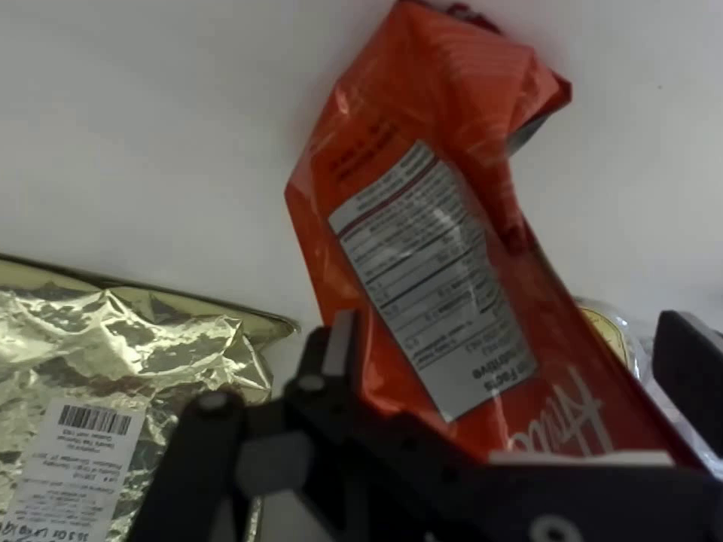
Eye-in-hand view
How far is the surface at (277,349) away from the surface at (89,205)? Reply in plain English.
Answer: I get 205 mm.
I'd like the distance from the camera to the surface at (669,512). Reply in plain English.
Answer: 82 mm or so.
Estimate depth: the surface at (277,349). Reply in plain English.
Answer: Close to 459 mm.
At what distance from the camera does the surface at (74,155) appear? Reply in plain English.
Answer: Depth: 251 mm.
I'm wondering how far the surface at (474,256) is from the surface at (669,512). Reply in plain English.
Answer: About 82 mm, straight-line.
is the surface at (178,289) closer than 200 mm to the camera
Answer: No.
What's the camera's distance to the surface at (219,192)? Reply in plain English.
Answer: 270 mm or so.
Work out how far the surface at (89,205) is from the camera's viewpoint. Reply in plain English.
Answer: 293 mm, roughly.
